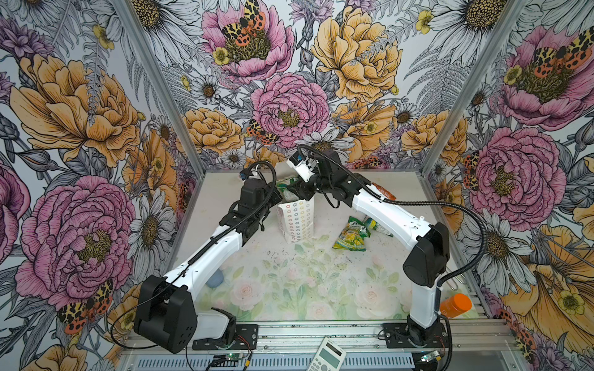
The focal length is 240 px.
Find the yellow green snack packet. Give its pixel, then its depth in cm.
(354, 236), 92.7 cm
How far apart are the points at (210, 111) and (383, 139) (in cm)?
80.3
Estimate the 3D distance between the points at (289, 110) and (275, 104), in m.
0.06
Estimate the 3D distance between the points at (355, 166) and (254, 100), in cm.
61.9
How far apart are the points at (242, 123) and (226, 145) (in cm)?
16.1
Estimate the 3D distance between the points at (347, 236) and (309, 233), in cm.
15.5
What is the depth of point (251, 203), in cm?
61.3
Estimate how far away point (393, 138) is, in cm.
112.9
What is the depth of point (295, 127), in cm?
107.9
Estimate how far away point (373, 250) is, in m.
0.95
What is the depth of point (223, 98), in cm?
97.1
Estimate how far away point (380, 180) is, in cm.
121.0
